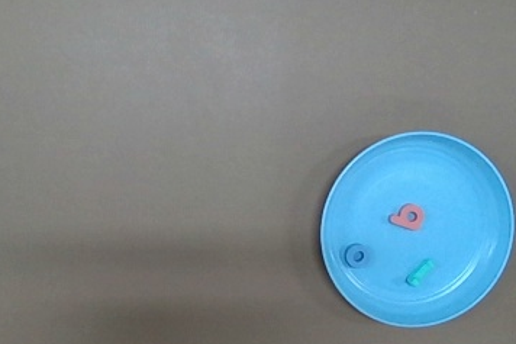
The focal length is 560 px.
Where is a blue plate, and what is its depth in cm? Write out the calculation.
Location: (448, 251)
Opposite edges: (417, 132), (417, 325)
Size in the image = 325 − 132 = 193 px
Physical size ≈ 19.6 cm
Distance from the camera = focal length × physical size / size in the image = 560 × 19.6 / 193 = 56.9 cm
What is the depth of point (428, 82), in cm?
56.8
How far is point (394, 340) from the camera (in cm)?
59.3
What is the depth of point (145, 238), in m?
0.57
